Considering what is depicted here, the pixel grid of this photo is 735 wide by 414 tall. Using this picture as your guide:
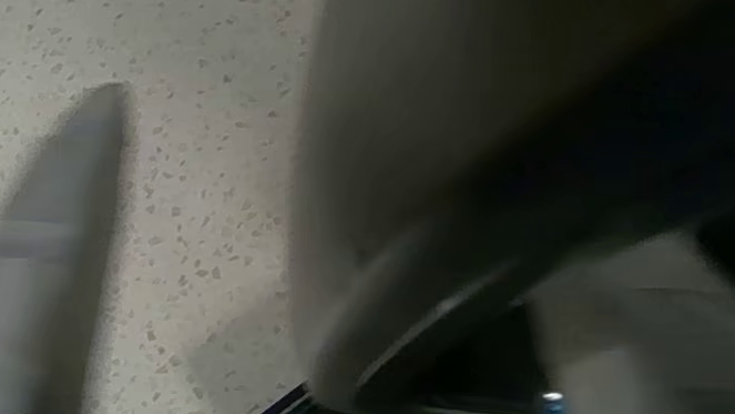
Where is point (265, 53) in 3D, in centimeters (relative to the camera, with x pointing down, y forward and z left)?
(-6.5, 30.0, 4.3)

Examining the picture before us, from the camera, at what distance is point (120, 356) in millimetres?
251

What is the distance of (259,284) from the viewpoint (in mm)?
264

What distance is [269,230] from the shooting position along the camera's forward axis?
10.68 inches

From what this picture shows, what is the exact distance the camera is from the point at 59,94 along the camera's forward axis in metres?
0.29

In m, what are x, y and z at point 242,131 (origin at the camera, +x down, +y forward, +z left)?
(-0.030, 0.286, 0.050)

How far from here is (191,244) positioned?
0.877 ft

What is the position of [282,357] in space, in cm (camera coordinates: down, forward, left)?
(5.2, 25.5, 3.0)

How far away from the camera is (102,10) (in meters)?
0.30

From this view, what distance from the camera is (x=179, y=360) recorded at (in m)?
0.25

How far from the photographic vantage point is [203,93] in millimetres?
291

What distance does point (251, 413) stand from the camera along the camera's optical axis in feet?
0.81
